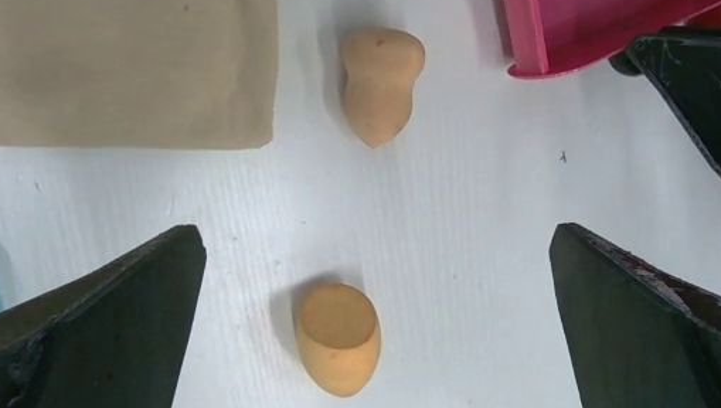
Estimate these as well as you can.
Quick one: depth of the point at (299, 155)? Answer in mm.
The depth is 294 mm.
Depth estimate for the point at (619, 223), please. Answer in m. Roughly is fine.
The depth is 0.41 m.
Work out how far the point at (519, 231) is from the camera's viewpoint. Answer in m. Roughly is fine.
The depth is 0.37 m.
